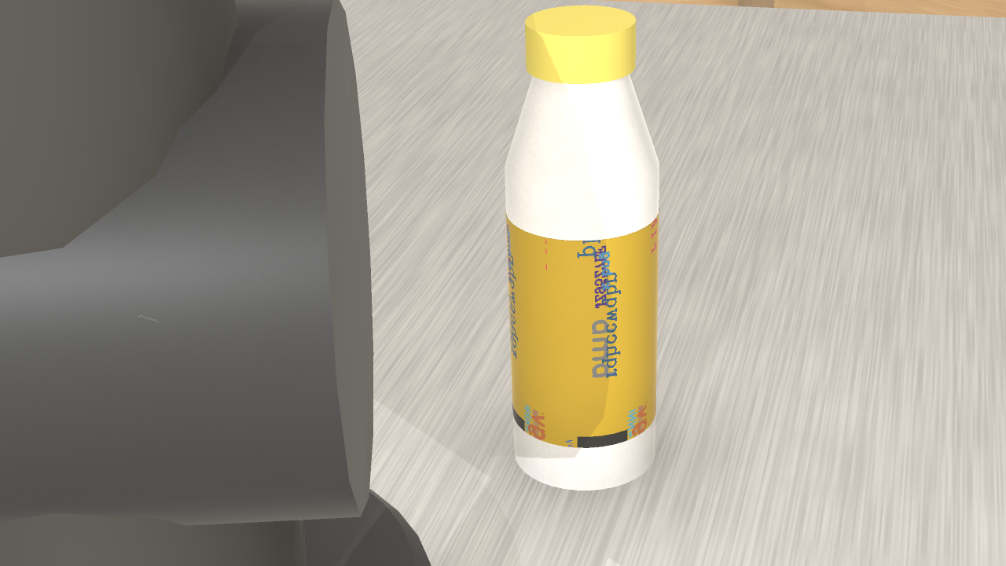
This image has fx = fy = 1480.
How far away from the viewer does the surface at (94, 414) sit? In centimetres, please. Digits only. 26.2
Could you estimate how far the bottle near (582, 255) is from the camera? In centimetres, please. Digits only. 40.6
Order the surface at (1004, 423) and the surface at (27, 383) by distance to the camera: which is closest? surface at (27, 383)
